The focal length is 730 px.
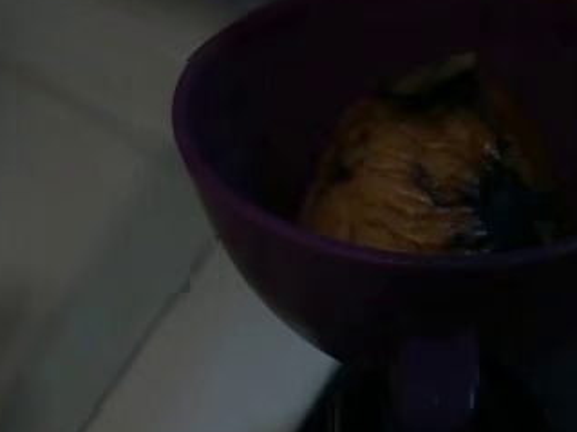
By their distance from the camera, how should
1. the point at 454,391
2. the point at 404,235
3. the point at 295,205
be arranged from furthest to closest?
the point at 295,205, the point at 404,235, the point at 454,391

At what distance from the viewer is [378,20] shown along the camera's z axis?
0.497 ft

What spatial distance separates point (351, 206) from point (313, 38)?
0.037m

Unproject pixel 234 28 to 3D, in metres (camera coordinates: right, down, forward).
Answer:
(-0.010, -0.034, 0.138)

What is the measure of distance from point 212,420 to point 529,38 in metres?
0.546

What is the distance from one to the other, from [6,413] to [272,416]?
224 mm

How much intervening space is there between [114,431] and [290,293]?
1.882ft

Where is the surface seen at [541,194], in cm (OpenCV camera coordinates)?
(4.7, -0.4, 13.3)

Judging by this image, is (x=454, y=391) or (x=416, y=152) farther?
(x=416, y=152)

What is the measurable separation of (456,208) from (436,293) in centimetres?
4.1

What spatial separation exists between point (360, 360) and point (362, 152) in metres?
0.041

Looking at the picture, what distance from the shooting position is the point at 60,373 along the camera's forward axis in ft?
2.123

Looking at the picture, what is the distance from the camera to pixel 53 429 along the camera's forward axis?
633 mm

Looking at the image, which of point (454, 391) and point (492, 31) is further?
point (492, 31)

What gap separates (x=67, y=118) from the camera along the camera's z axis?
2.478 ft

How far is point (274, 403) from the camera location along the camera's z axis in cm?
64.0

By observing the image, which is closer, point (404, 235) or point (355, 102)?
point (404, 235)

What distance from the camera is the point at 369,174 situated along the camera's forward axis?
135mm

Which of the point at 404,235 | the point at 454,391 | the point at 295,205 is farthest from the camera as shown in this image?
the point at 295,205

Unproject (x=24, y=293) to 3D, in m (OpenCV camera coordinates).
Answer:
(-0.232, 0.070, 0.670)

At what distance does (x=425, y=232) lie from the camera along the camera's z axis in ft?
0.404

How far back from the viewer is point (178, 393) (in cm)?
64.2

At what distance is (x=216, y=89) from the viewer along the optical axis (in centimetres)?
13.5
